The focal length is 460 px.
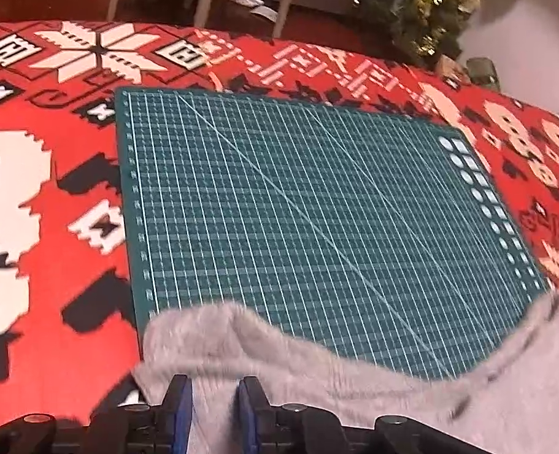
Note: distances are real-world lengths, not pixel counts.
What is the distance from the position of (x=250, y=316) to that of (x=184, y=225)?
0.071 metres

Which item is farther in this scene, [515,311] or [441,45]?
[441,45]

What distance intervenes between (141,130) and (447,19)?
152.3 centimetres

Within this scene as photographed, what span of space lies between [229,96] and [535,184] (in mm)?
310

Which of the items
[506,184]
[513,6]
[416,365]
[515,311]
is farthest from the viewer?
[513,6]

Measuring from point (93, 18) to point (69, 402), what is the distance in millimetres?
1329

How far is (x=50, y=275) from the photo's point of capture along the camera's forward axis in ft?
0.587

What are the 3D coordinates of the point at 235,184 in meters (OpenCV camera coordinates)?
(-0.023, -0.023, 0.249)

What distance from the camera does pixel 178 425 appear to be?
0.101m

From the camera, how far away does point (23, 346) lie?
0.155 m

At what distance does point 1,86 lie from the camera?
0.237 m

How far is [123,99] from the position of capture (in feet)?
0.855

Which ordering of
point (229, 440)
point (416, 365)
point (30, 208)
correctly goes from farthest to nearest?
point (416, 365)
point (30, 208)
point (229, 440)

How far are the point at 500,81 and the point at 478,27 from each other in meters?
0.231

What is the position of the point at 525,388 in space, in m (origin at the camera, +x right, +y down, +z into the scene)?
(0.139, 0.082, 0.214)

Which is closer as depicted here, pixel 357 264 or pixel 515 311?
pixel 357 264

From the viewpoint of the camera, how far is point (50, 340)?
0.529ft

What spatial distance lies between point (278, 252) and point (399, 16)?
1508 mm

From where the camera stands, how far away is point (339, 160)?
0.975ft

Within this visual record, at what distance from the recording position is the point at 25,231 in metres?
0.187

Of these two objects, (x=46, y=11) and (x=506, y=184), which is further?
(x=46, y=11)

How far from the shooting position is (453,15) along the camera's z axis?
140.9 centimetres

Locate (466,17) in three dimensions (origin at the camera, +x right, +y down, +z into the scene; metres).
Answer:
(0.686, -0.758, 1.420)
